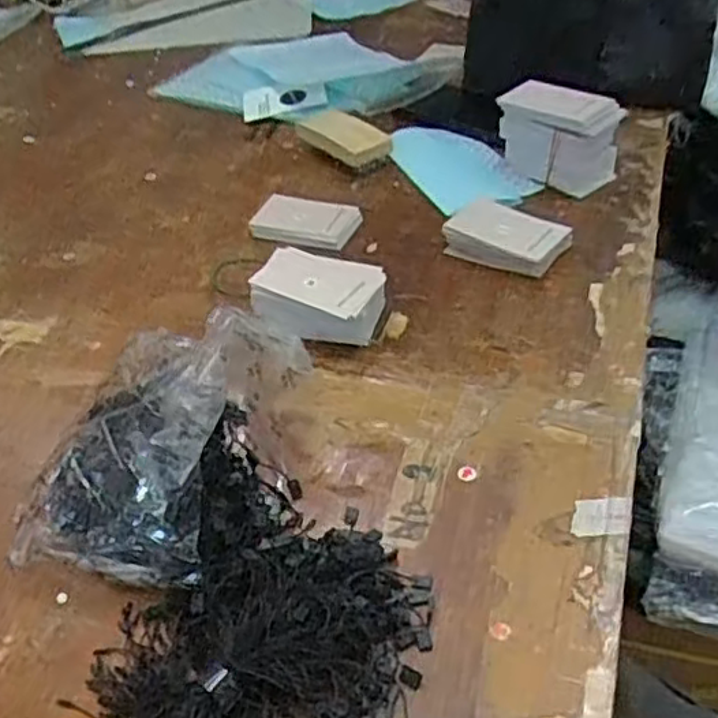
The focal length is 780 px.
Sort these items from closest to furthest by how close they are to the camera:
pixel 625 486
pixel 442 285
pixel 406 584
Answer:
pixel 406 584 < pixel 625 486 < pixel 442 285

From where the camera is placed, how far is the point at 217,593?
361 mm

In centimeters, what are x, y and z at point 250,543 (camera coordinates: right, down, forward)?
(-5.5, 9.3, 38.6)

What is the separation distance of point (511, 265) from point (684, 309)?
73.2 centimetres

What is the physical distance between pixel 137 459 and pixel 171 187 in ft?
1.339

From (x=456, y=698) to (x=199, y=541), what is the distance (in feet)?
0.459

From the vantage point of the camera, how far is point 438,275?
60.8 centimetres

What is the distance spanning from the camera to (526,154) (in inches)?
27.27

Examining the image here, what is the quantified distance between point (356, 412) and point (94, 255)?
0.297 metres

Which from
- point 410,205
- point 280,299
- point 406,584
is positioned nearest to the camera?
point 406,584

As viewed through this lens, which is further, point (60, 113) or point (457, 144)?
point (60, 113)

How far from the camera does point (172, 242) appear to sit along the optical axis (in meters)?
0.655

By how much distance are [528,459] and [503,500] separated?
36 mm

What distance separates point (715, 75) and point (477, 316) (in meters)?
0.842

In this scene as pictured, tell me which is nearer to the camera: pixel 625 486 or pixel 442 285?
pixel 625 486

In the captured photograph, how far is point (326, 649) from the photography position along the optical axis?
13.52 inches

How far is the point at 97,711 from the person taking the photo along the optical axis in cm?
34.4

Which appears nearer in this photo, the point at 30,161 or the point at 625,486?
the point at 625,486

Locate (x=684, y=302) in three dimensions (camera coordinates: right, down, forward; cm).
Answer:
(49.5, -8.5, 122.8)

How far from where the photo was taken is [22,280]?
624mm

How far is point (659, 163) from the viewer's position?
0.708 meters

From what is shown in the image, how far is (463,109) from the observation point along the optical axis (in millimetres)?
796

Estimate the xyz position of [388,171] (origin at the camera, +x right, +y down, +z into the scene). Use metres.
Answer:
(0.026, -0.171, 0.728)
